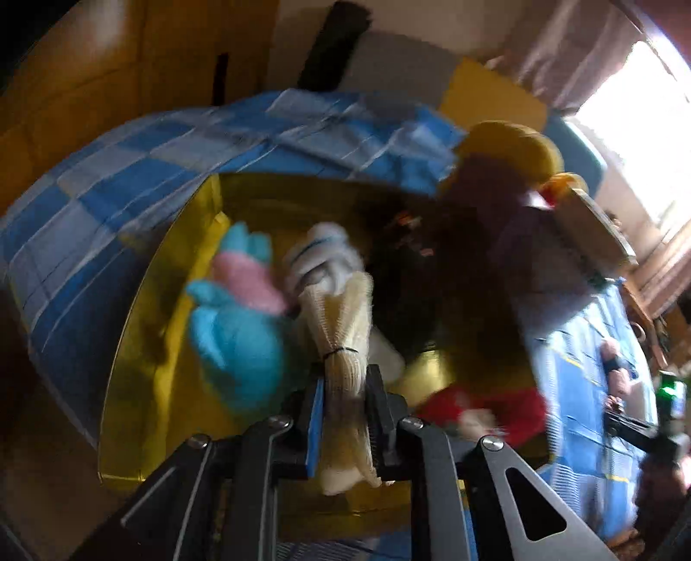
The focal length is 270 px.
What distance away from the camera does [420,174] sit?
0.405 metres

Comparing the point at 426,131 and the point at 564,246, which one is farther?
the point at 426,131

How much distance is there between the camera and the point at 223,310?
12.6 cm

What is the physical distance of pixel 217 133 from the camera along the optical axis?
1.213ft

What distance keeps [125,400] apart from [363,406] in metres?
0.132

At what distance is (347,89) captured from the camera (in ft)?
2.400

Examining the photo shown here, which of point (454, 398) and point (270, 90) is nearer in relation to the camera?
point (454, 398)

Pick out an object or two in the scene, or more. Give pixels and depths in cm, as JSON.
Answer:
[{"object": "yellow bin", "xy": [143, 345], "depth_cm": 13.2}]

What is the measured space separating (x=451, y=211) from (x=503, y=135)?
0.450 feet

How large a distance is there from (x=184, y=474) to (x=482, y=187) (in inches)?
12.32

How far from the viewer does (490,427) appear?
0.435 ft

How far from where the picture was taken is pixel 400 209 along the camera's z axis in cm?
26.9

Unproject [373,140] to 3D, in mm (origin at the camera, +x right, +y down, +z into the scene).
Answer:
(61, -320, 454)

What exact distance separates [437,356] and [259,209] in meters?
0.224

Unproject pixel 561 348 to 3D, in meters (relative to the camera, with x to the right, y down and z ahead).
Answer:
(0.299, 0.064, 0.267)

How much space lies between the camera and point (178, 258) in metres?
0.179

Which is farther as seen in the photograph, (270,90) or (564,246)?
(270,90)

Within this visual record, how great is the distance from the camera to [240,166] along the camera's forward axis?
1.026 ft
